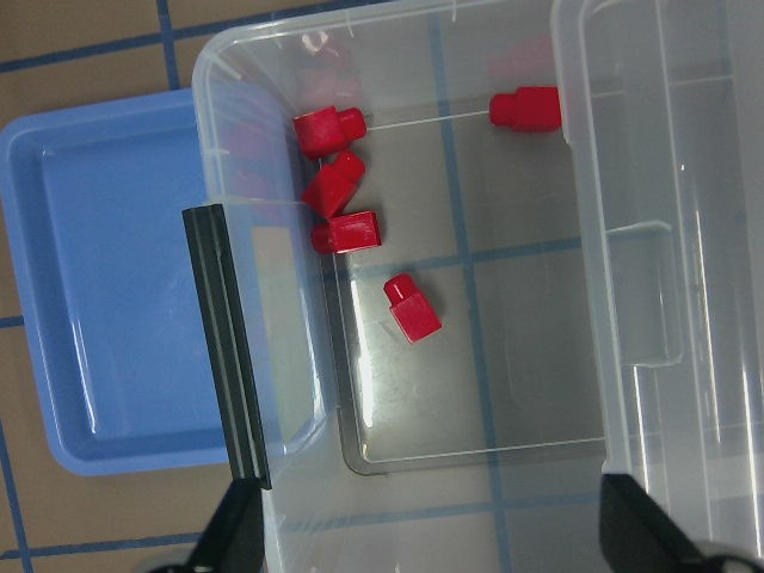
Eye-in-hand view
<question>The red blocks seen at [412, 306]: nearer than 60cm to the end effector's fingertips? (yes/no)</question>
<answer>yes</answer>
